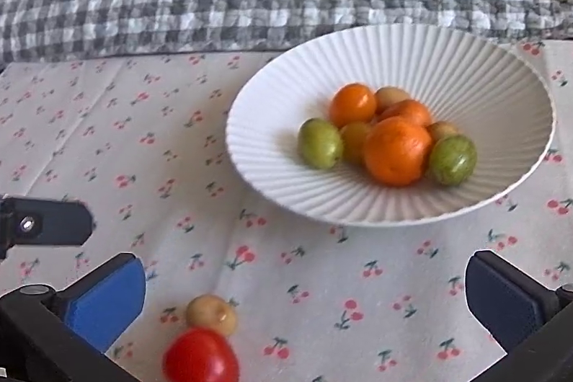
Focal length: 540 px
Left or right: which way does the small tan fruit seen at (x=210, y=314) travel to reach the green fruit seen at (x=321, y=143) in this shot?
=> Right
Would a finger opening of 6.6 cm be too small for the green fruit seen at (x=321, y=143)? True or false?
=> False
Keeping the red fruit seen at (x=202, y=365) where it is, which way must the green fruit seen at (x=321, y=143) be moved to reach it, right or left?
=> Left
